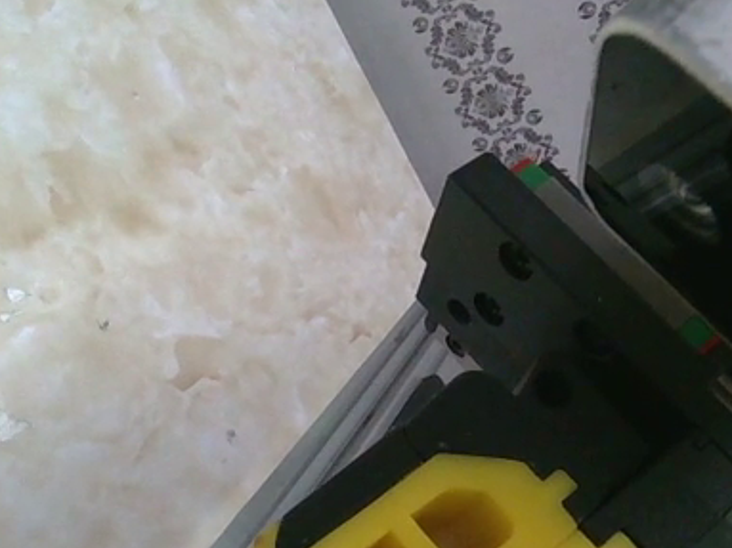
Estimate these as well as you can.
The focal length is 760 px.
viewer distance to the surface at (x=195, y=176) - 437 mm
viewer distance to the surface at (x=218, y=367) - 396 mm
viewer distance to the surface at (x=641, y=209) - 88 mm
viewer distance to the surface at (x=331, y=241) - 530 mm
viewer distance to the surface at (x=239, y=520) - 367 mm
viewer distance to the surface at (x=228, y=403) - 391 mm
